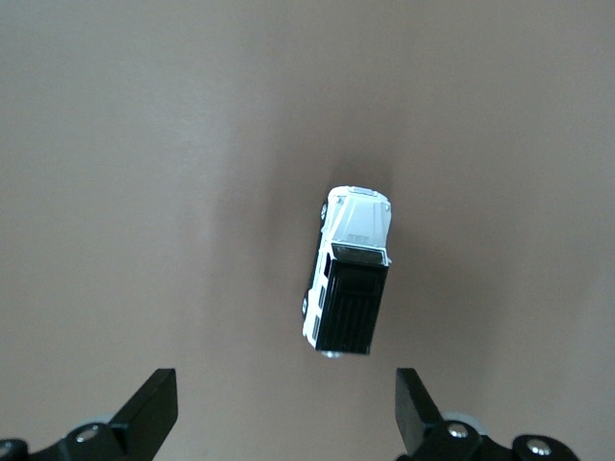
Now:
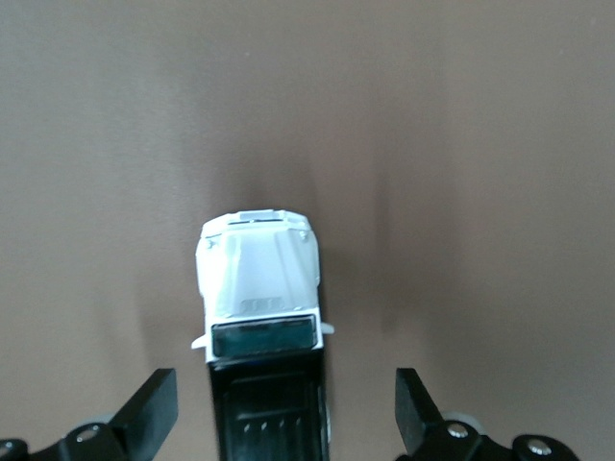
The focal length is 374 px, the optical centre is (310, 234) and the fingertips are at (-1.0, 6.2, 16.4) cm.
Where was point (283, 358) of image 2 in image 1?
[369, 266]
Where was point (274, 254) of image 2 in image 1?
[371, 213]
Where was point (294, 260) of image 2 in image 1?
[380, 220]
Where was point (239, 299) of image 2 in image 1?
[347, 233]
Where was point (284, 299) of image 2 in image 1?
[370, 239]
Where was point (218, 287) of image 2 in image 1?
[338, 223]
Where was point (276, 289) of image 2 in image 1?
[367, 233]
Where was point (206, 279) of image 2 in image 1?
[331, 217]
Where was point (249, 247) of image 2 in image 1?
[359, 207]
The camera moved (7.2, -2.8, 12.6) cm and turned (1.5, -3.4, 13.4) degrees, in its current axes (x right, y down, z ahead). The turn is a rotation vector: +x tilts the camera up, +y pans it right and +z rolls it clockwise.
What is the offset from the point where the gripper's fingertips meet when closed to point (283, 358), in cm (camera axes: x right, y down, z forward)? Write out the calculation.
Same point in image 1: (369, 266)
Lens distortion: small
With the camera's turn undone = (369, 266) rotated by (-1.5, 3.4, -13.4) degrees = (399, 259)
Shift in x = 399 − 283 = 116 px
Pixels from centre = 399 − 310 = 89 px
Depth = (focal length × move right − pixels from centre × move ahead) ÷ shift = (374 × 7.2 − 89 × 12.6) ÷ 116 = (2692.8 − 1121.4) ÷ 116 = 1571.4 ÷ 116 = 13.5 cm
Right of the camera = (x − centre x) × depth ÷ focal length = (283 − 310) × 13.5 ÷ 374 = -1.0 cm
Down from the camera = (y − centre y) × depth ÷ focal length = (358 − 234) × 13.5 ÷ 374 = 4.5 cm
From the fingertips = (right, down, depth) − fingertips = (-1.0, 4.5, 13.5) − (-1.0, 6.2, 16.4) = (0.0, -1.7, -2.9) cm
Between the fingers? no
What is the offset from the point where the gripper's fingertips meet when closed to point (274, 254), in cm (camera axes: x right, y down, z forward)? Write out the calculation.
Same point in image 1: (371, 213)
Lens distortion: small
With the camera's turn undone = (371, 213) rotated by (-1.5, 3.4, -13.4) degrees = (388, 206)
Shift in x = 388 − 274 = 114 px
Pixels from centre = 388 − 310 = 78 px
Depth = (focal length × move right − pixels from centre × move ahead) ÷ shift = (374 × 7.2 − 78 × 12.6) ÷ 114 = (2692.8 − 982.8) ÷ 114 = 1710 ÷ 114 = 15.0 cm
Right of the camera = (x − centre x) × depth ÷ focal length = (274 − 310) × 15.0 ÷ 374 = -1.4 cm
Down from the camera = (y − centre y) × depth ÷ focal length = (254 − 234) × 15.0 ÷ 374 = 0.8 cm
From the fingertips = (right, down, depth) − fingertips = (-1.4, 0.8, 15.0) − (-1.0, 6.2, 16.4) = (-0.4, -5.4, -1.4) cm
Between the fingers? no
